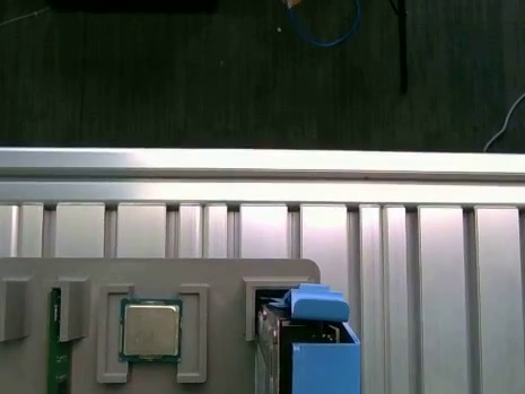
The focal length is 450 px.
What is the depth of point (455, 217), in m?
0.30
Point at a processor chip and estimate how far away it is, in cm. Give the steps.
Pixel: (149, 321)
Opposite edges: (150, 299), (150, 359)
Size in pixels = 359 − 299 = 60 px
Physical size ≈ 3.5 cm
Depth = focal length × physical size ÷ size in pixels = 450 × 3.5 ÷ 60 = 26.2 cm
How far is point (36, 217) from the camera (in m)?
0.28
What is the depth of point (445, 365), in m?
0.29
